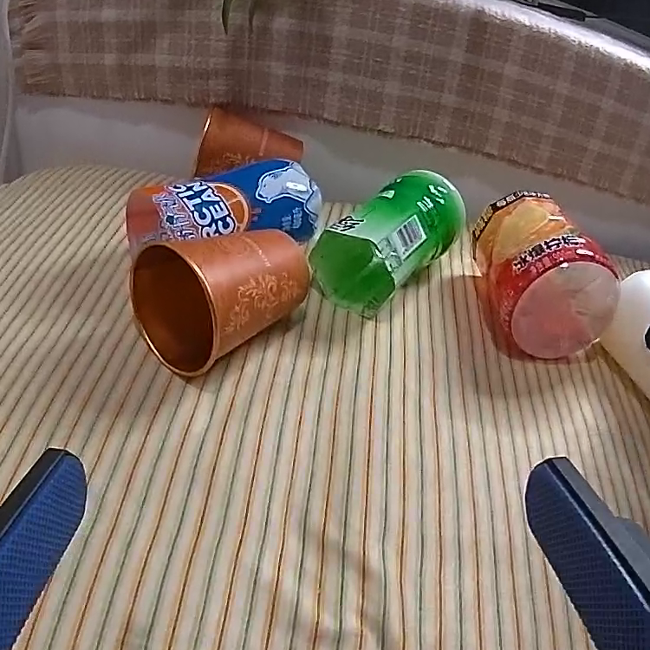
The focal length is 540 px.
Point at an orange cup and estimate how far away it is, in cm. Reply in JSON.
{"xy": [185, 316], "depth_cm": 30.6}
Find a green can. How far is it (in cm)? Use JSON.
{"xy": [367, 254], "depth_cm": 31.5}
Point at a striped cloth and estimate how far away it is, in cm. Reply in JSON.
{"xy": [507, 81], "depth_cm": 39.8}
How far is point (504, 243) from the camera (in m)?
0.333
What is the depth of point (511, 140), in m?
0.429
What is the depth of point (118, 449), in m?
0.242
